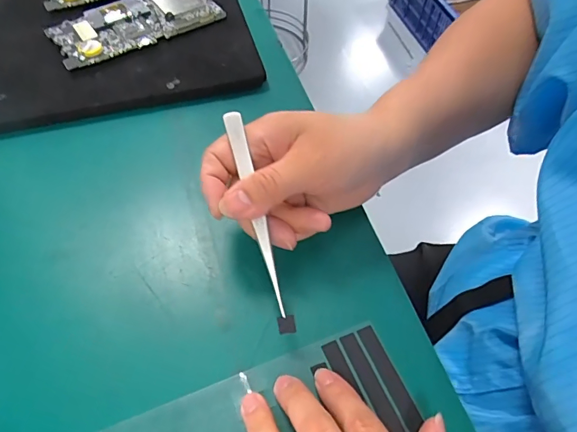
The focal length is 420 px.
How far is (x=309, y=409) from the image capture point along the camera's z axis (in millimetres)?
208

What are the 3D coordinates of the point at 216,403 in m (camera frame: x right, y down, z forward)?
(-0.042, 0.107, 0.239)

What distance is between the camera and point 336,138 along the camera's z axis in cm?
24.6

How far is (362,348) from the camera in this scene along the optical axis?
0.261 meters

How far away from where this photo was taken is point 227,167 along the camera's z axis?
0.831 feet

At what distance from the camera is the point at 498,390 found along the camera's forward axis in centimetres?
29.9

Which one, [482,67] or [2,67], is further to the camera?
[2,67]

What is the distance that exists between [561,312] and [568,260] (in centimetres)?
2.7

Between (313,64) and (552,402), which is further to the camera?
(313,64)

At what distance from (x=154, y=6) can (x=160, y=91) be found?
0.356 ft

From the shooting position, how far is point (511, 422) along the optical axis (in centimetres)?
28.5

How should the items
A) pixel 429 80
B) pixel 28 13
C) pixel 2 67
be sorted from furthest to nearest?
pixel 28 13 → pixel 2 67 → pixel 429 80

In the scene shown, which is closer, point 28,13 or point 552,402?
point 552,402

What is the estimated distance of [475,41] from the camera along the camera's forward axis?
12.30 inches

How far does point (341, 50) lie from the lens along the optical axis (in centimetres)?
170.0

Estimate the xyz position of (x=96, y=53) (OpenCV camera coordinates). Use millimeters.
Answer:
(-167, -141, 356)

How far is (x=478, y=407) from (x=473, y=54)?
0.246 metres

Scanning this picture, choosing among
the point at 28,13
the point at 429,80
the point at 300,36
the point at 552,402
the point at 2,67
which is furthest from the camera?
the point at 300,36

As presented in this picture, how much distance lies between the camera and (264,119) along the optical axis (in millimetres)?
255

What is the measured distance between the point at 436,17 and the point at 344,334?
134.8 centimetres

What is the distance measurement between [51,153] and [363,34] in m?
1.535

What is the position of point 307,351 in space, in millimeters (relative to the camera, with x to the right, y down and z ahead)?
(11, 82, 256)

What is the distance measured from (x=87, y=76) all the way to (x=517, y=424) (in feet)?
1.349
